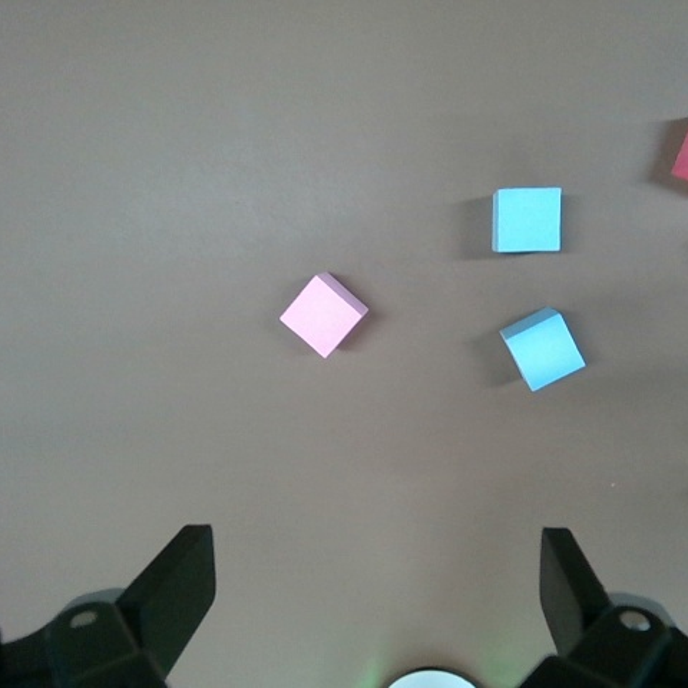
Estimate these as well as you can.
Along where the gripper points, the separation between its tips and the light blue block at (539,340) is 39.7 cm.
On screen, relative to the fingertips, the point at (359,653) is lower.
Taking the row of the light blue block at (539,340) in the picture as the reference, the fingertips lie below it.
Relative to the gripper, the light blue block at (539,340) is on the right.
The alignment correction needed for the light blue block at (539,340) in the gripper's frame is 13.8 cm to the right and 3.7 cm up.
